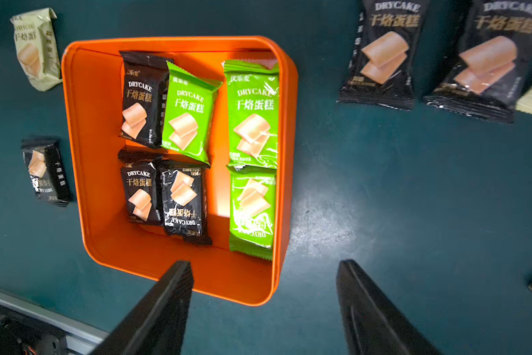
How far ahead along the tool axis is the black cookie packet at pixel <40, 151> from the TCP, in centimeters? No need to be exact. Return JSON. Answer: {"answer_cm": 18}
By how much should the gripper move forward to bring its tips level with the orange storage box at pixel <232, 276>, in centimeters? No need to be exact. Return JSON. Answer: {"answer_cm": 8}
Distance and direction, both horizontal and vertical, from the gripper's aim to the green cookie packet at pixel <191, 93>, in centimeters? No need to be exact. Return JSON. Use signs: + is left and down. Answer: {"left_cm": 6, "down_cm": -4}
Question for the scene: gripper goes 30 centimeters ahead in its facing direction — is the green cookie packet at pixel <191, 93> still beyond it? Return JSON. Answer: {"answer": false}
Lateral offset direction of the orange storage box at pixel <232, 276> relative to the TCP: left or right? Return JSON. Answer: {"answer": "left"}
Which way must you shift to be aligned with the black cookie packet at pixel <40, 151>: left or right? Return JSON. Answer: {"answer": "left"}
